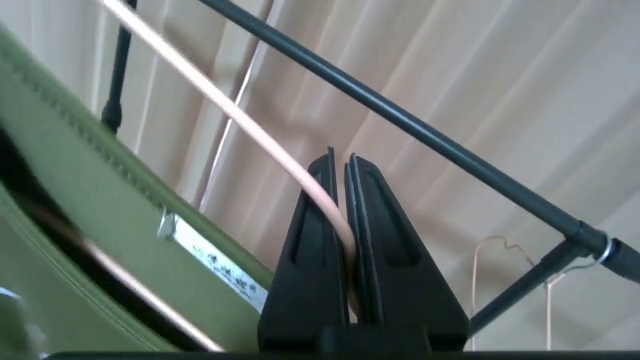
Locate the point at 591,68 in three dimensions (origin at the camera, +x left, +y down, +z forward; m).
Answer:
(-0.397, -0.163, 0.469)

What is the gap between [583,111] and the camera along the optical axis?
498 millimetres

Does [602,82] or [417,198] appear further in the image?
[417,198]

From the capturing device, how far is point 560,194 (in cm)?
58.6

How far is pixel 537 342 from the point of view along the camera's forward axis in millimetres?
793

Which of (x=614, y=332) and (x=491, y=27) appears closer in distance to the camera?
(x=491, y=27)

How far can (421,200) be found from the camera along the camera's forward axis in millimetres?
663

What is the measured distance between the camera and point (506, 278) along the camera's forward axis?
71.2 cm

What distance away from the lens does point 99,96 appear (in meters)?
0.759

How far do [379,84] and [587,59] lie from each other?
299mm

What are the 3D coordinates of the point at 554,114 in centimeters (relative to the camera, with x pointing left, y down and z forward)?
(-37.4, -10.5, 51.2)

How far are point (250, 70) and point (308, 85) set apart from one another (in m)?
0.116

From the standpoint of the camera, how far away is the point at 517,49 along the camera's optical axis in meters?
0.482

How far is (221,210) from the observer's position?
0.834 meters

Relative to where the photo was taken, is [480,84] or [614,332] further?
[614,332]

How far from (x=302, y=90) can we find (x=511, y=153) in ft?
1.265

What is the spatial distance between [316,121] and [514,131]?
345 millimetres

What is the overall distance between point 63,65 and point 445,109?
83.7 centimetres

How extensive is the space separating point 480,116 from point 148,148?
2.398ft

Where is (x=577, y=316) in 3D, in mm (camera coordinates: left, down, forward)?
(-581, 306, 724)

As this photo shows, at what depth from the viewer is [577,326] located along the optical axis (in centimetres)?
74.0
